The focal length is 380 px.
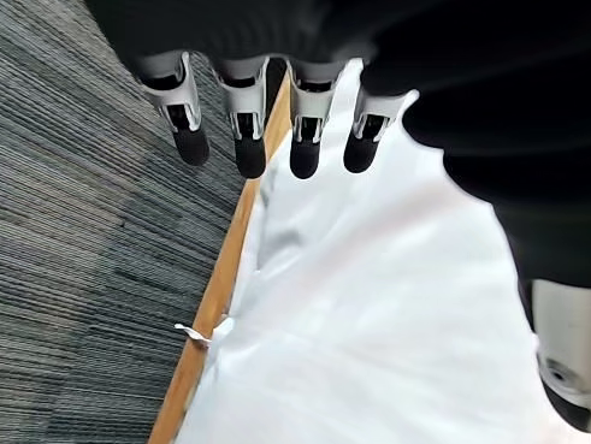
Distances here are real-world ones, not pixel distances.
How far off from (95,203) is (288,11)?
1.977ft

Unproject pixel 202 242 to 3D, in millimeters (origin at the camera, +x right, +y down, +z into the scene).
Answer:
(-174, 39, 708)

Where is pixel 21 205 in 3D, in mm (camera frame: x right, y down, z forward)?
(-371, -21, 525)

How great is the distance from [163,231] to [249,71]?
577 millimetres

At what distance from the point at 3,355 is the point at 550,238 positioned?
2.102 feet

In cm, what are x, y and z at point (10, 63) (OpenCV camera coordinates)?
(-37.3, -20.7, 52.2)

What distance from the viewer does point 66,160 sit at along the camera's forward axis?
0.562 m

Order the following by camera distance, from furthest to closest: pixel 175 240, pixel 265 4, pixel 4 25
pixel 175 240
pixel 4 25
pixel 265 4

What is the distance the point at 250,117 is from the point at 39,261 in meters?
0.520

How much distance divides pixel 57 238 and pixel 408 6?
24.08 inches

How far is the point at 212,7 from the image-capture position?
6.4 cm

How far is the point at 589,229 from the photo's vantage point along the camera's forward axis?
7.2 centimetres

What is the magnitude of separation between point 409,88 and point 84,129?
61.6 centimetres

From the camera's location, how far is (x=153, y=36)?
0.227 feet

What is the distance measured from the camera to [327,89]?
12.5 cm

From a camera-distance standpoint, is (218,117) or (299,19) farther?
(218,117)

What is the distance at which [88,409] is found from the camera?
0.566m

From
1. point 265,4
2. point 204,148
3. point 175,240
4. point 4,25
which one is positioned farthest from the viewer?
point 175,240

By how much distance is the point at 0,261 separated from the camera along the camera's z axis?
0.507 meters

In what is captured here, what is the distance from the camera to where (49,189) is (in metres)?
0.547

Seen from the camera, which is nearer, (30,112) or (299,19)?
(299,19)

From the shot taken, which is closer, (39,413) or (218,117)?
(39,413)

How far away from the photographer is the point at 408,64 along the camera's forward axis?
6.7 cm
